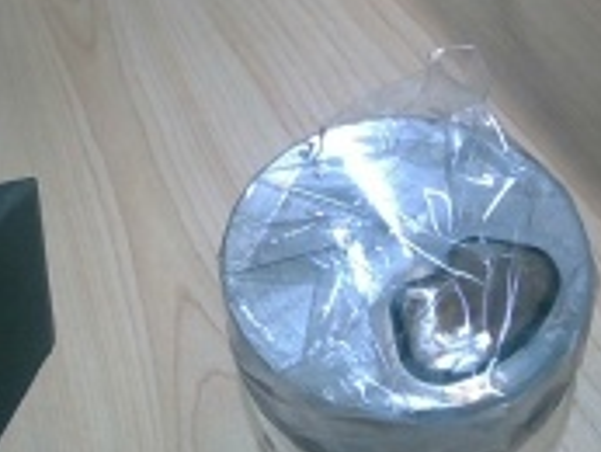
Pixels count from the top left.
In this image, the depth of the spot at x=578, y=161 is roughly 30 cm.
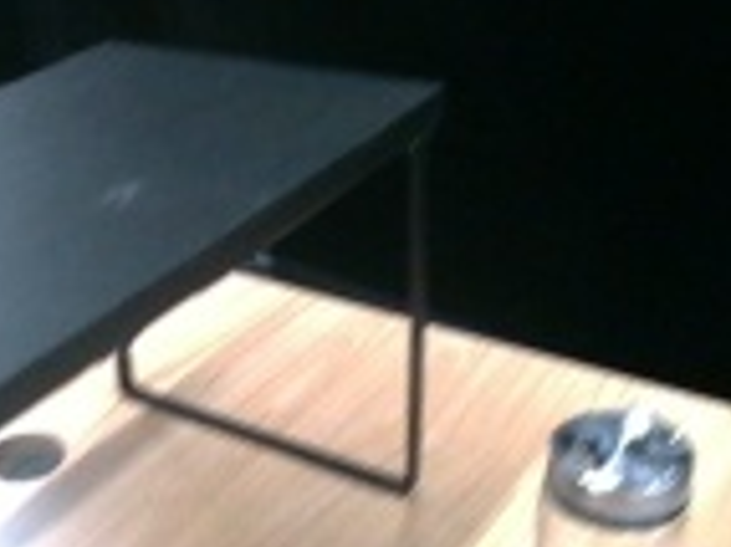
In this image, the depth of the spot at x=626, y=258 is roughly 138 cm.
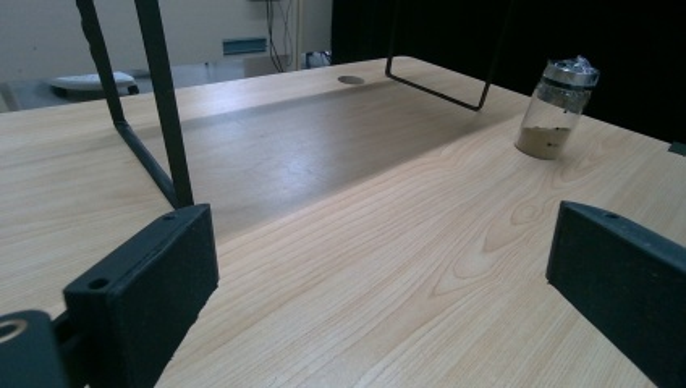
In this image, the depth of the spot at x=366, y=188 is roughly 40 cm.
